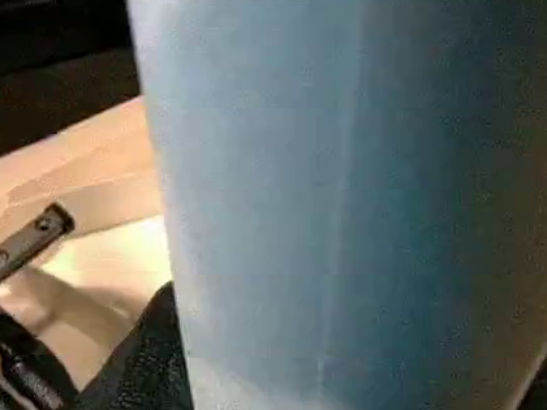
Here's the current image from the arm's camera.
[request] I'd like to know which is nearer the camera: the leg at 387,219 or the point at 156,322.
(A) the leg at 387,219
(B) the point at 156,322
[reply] A
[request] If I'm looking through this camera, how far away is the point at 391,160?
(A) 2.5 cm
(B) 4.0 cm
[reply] B
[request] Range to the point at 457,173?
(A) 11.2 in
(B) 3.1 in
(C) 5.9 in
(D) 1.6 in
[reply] D
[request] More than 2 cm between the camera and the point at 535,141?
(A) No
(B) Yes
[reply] B
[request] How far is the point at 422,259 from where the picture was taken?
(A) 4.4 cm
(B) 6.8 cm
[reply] A
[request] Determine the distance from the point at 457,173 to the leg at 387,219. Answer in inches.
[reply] 0.3 in
